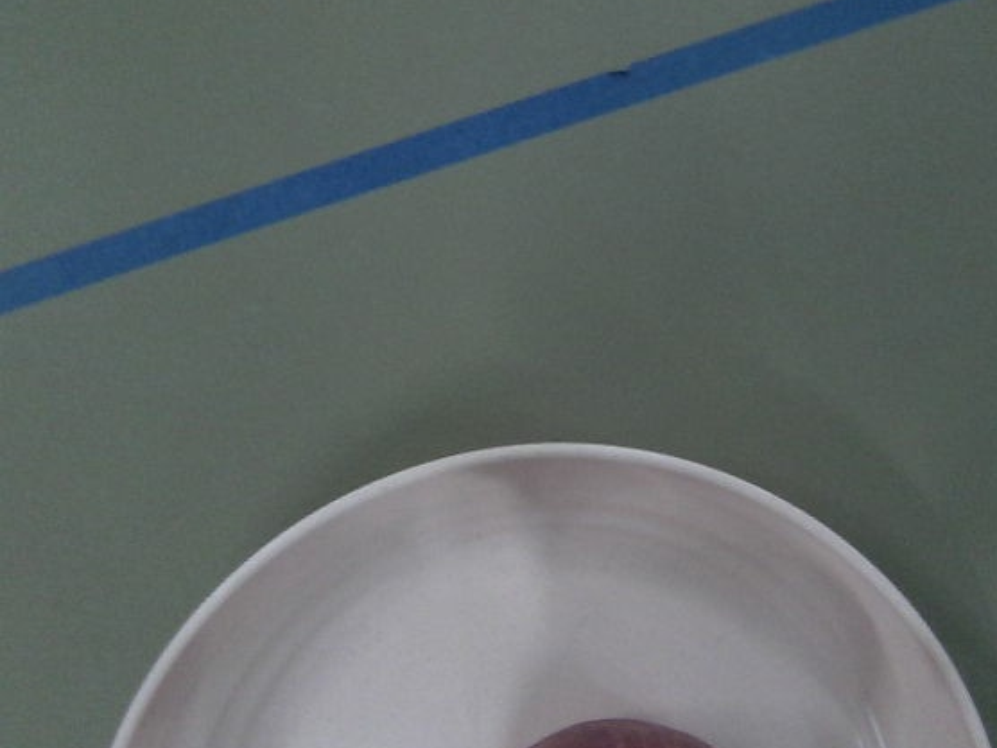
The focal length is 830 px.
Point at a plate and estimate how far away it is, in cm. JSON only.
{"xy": [488, 600], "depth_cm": 19.5}
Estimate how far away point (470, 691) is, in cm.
19.6
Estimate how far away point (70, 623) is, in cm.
19.9
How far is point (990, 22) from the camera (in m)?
0.21
